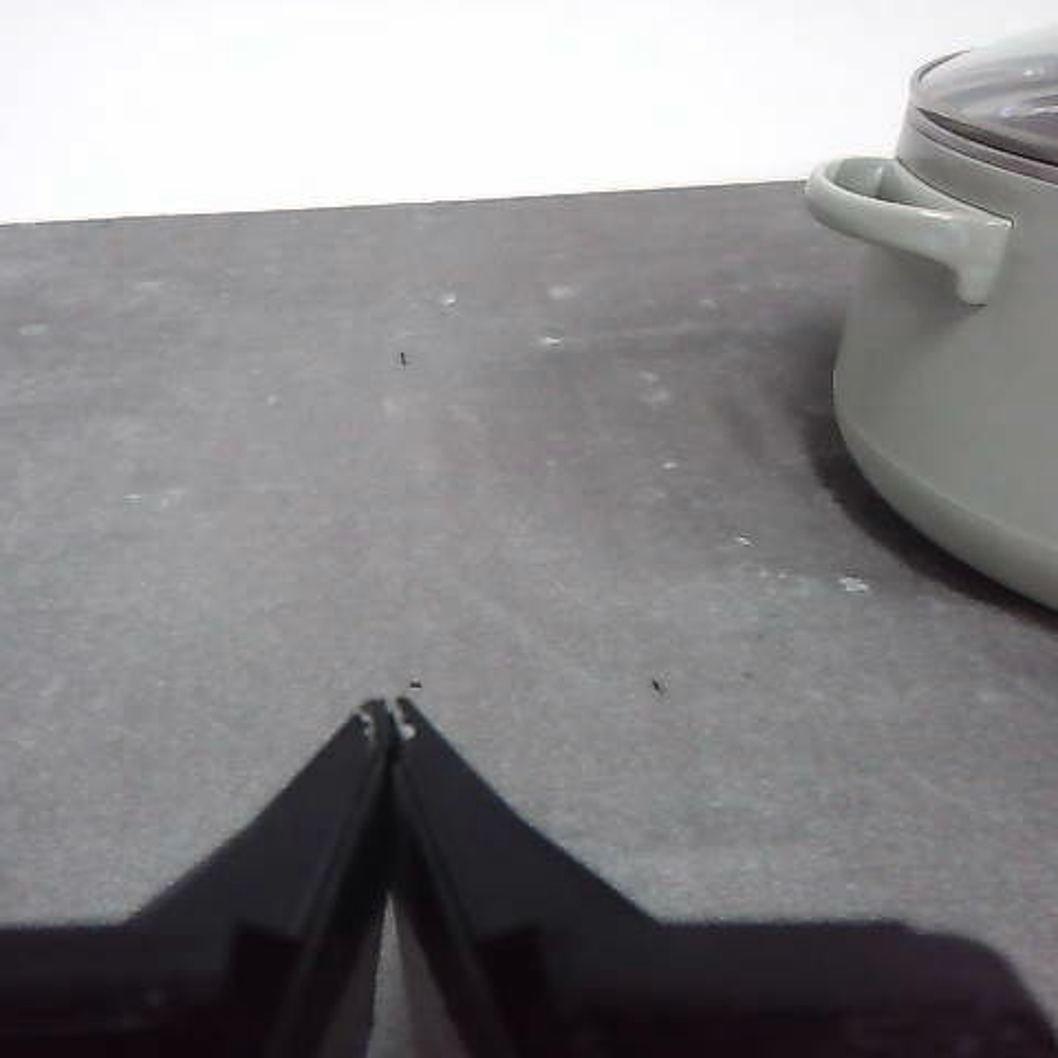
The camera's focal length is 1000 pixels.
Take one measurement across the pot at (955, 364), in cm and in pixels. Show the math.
Actual size ≈ 17.7 cm
Edge pixels: (940, 60), (940, 543)
Size in pixels = 543 - 60 = 483 px
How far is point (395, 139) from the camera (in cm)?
72.4
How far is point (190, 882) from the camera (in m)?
0.086
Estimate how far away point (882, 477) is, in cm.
36.1
